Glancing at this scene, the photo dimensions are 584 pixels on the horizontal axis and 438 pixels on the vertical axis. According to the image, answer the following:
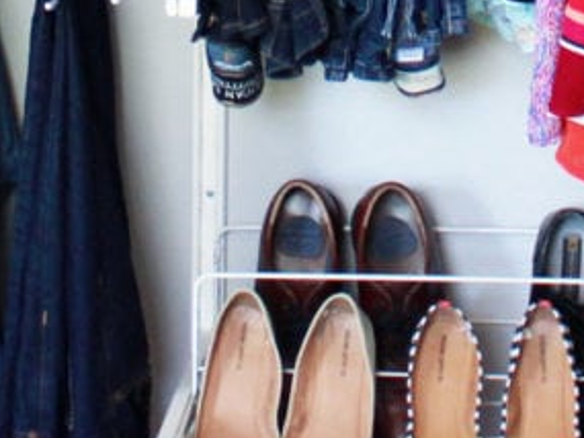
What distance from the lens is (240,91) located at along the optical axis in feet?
7.75

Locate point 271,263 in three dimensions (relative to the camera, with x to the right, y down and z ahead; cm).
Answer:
(-3, 6, 255)

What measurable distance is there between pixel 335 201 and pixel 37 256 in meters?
0.43

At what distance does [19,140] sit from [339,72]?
506mm

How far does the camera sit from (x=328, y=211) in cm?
255

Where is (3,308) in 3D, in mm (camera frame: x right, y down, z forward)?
(-401, 124, 2563)

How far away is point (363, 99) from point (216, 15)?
1.20 ft

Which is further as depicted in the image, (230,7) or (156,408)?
(156,408)

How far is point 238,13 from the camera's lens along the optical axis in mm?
2261

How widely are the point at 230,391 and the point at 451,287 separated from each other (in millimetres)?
356

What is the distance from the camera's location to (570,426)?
95.8 inches

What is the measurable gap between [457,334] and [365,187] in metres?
0.25

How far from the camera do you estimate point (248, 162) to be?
2604 mm

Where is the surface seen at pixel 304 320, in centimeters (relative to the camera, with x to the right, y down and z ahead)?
(2, 14, 254)

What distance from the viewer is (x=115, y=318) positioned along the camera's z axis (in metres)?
2.48

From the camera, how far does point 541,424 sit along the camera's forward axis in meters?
2.45

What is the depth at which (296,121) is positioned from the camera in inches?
102

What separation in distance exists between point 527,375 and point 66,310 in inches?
24.2

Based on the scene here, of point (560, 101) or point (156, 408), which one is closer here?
point (560, 101)

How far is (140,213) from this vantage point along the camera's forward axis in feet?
8.69
